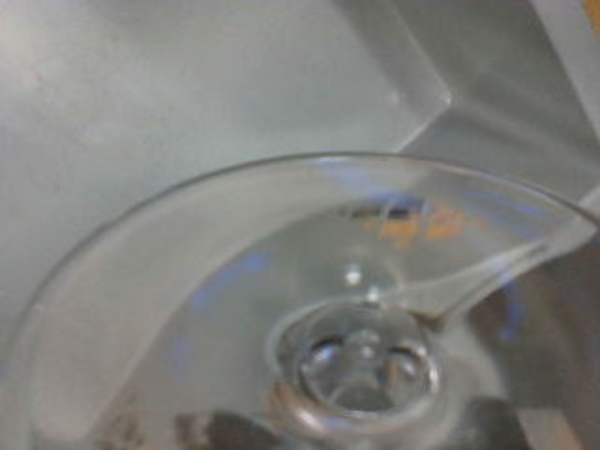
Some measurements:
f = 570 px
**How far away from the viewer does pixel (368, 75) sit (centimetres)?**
31.0 centimetres

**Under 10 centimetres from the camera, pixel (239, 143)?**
no

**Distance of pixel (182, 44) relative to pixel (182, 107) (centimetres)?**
3.1 centimetres

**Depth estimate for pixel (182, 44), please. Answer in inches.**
10.9 inches

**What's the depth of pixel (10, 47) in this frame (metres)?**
0.255 metres

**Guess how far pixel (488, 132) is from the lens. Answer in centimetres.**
30.1 centimetres

